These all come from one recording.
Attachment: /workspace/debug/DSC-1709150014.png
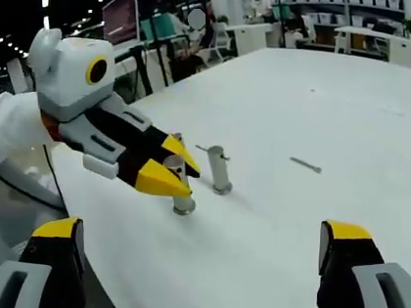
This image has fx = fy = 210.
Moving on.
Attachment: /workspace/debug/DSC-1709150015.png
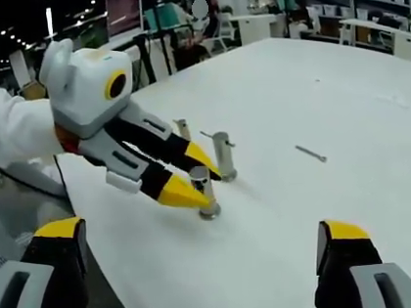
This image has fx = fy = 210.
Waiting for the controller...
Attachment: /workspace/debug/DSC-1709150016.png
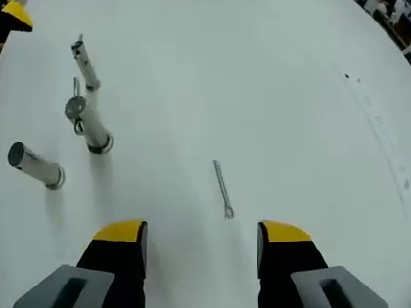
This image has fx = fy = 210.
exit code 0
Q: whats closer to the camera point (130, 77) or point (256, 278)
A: Point (256, 278) is nearer the lens.
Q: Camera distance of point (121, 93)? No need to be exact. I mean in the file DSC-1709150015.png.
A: It's about 17 cm away.
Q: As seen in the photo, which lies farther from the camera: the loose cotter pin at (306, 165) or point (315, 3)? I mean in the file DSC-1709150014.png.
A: Point (315, 3) sits farther back.
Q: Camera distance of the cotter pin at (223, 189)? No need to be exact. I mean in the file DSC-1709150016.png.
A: About 19 cm.
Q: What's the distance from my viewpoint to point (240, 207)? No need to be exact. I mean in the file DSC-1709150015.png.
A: The depth is 23 cm.
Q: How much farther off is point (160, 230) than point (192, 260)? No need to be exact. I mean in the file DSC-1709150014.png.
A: Close to 4 cm.
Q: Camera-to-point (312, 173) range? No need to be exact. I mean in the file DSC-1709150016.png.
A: Its depth is about 21 cm.
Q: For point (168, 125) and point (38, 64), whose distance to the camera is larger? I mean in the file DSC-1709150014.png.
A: It would be point (168, 125).
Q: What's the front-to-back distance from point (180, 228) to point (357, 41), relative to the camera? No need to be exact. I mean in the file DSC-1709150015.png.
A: 294 cm, approximately.
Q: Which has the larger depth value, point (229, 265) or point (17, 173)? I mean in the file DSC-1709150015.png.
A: Point (17, 173), it's more distant.
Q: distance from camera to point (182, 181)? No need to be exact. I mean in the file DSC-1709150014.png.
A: Roughly 18 cm from the viewpoint.
